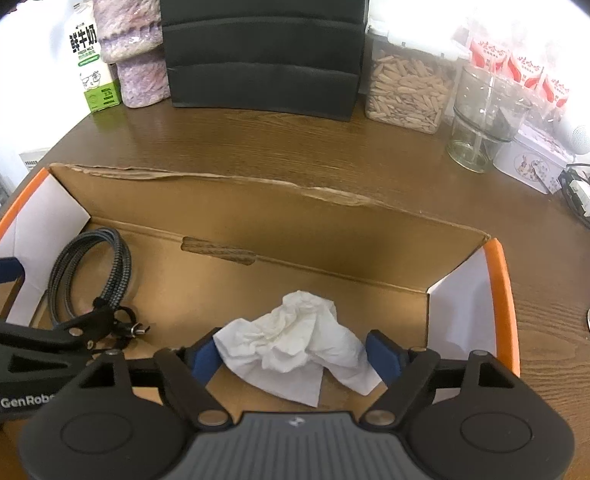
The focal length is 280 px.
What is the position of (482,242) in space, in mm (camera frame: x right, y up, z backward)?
(99, 1, -128)

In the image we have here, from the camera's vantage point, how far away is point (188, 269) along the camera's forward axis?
0.188 meters

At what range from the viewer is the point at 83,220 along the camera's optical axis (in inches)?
7.99

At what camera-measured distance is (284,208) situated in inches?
5.88

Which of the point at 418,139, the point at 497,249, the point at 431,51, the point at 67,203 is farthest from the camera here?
the point at 418,139

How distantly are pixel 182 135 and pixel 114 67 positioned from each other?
0.835ft

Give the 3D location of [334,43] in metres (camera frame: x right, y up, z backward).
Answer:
(0.041, 0.214, -0.252)

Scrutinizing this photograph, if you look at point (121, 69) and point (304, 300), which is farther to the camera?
point (121, 69)

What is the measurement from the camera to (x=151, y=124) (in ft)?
1.090

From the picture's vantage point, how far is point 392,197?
24.3 cm

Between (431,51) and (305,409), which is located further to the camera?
(431,51)

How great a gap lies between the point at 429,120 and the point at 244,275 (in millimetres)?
287

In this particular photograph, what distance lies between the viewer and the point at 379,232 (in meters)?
0.144

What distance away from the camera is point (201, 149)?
0.286 meters

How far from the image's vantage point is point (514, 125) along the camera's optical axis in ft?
0.800

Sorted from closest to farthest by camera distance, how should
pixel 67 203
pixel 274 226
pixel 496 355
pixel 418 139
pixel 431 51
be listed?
1. pixel 496 355
2. pixel 274 226
3. pixel 67 203
4. pixel 431 51
5. pixel 418 139

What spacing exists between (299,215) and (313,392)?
0.095m

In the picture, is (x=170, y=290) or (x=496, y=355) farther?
(x=170, y=290)

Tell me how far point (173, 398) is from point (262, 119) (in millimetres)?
323

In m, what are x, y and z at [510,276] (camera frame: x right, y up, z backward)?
(0.184, -0.026, -0.190)

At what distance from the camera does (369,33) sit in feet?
0.782

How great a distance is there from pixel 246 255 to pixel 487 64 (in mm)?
358

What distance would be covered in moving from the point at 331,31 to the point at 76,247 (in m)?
0.319
